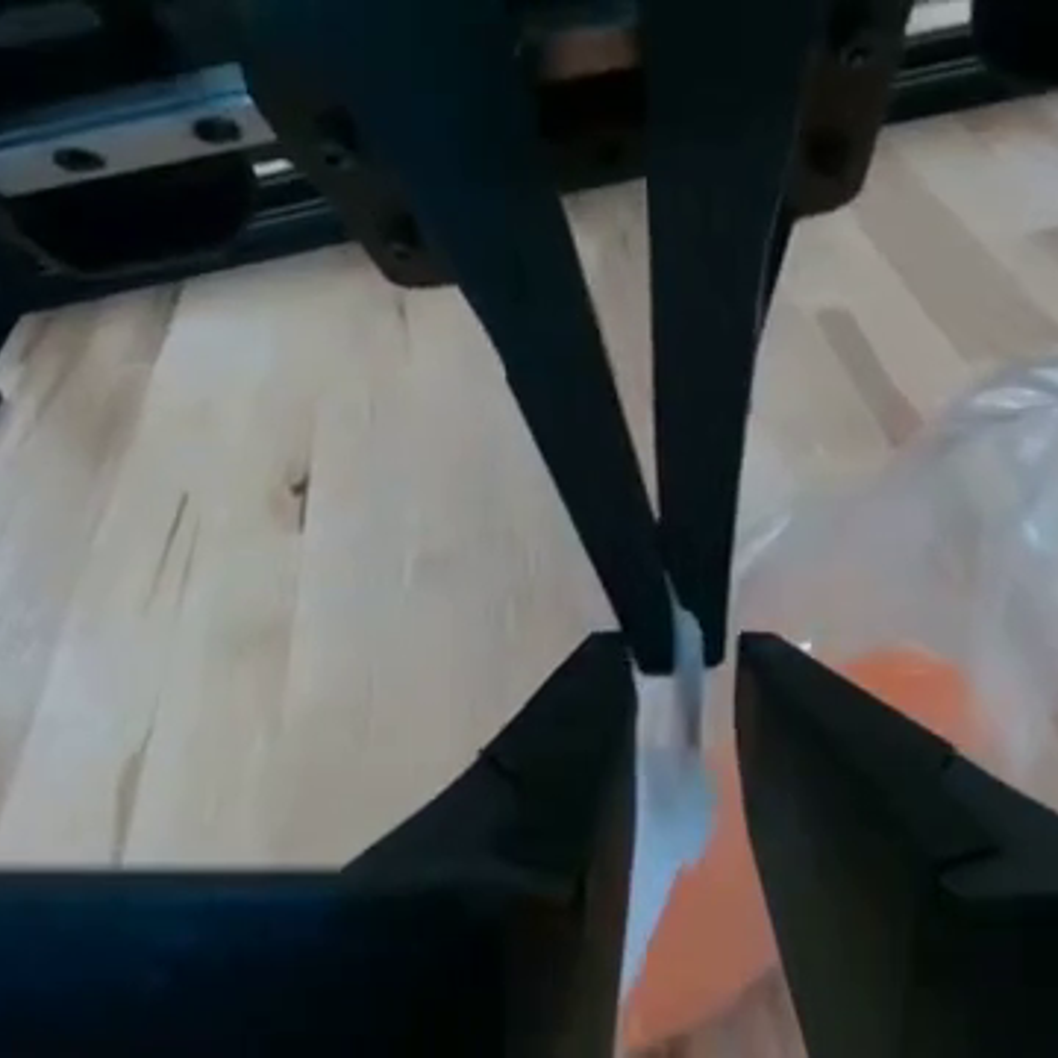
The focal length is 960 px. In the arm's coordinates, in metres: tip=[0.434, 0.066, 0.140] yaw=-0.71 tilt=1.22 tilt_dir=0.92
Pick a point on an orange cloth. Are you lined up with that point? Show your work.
Orange cloth: at (712, 941)
Going straight down, the gripper lands at: (689, 690)
Gap right in the picture ≈ -0.008 m (as if seen from straight overhead; perspective puts the point's pixel right of the landing spot)
Gap up in the picture ≈ 0.034 m (as if seen from straight overhead; perspective puts the point's pixel below the landing spot)
Picture right, in the arm's axes = (cos(yaw), sin(yaw)) = (cos(-0.71), sin(-0.71)) = (0.758, -0.652)
Picture up, in the arm's axes = (-sin(yaw), cos(yaw)) = (0.652, 0.758)
Move = gap right × picture right + gap up × picture up = -0.008 × (0.758, -0.652) + 0.034 × (0.652, 0.758) = (0.016, 0.031) m
Goal = tip + move = (0.434, 0.066) + (0.016, 0.031) = (0.450, 0.097) m
Distance to move = √(0.016² + 0.031²) = 0.035 m
Lined up (within 0.02 m)? 0.035 ≥ 0.02, so no
